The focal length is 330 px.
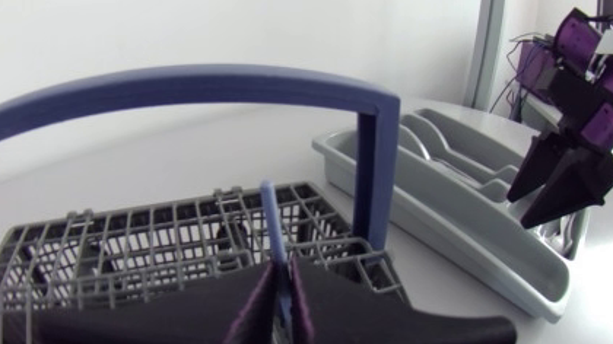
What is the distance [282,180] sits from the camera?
1.464 feet

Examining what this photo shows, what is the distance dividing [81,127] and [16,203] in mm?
179

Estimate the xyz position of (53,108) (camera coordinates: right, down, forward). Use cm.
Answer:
(-8.0, -2.1, 8.1)

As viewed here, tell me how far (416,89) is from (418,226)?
2.573 feet

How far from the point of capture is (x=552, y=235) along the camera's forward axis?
35.3cm

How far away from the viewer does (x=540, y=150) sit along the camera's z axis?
0.298 m

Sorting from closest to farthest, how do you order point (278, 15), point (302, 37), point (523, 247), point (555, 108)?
point (523, 247) < point (278, 15) < point (302, 37) < point (555, 108)

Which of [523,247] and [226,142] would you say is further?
[226,142]

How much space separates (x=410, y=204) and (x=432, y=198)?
0.085 metres

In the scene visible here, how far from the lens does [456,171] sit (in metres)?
0.476

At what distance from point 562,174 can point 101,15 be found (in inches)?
24.88

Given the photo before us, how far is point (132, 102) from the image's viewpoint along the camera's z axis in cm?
8.9

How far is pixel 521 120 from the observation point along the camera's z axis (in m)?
1.157

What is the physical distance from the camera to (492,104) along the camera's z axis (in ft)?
3.883

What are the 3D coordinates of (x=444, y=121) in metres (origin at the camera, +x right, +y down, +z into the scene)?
(0.247, -0.090, 0.552)

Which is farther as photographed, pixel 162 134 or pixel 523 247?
pixel 162 134

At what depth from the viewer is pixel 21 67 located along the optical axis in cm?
36.1
